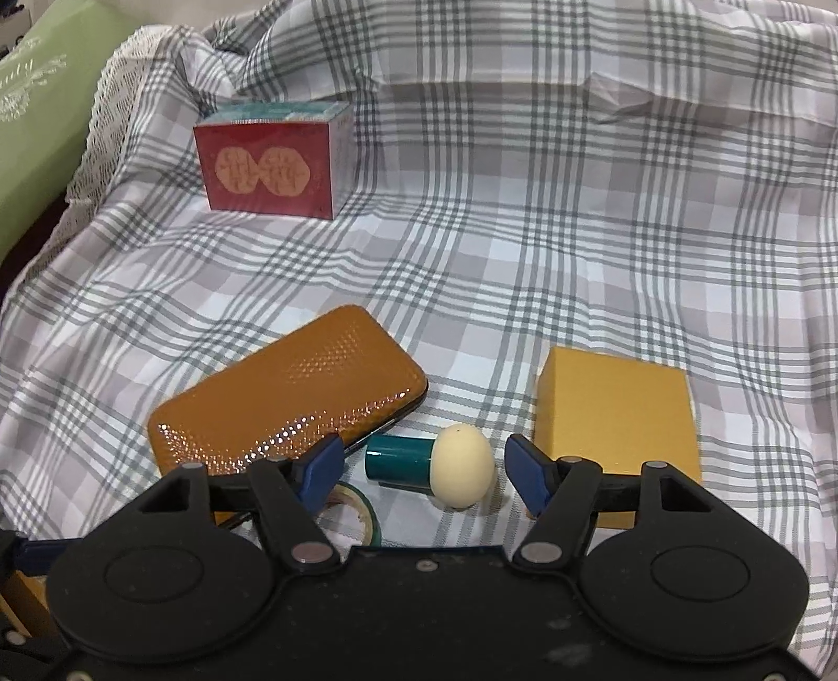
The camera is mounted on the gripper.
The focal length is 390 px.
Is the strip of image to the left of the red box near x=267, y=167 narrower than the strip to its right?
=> yes
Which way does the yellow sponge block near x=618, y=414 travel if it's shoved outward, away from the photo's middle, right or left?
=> right
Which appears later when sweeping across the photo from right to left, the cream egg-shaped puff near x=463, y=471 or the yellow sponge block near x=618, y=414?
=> the cream egg-shaped puff
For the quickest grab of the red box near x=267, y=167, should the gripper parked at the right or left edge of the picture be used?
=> left
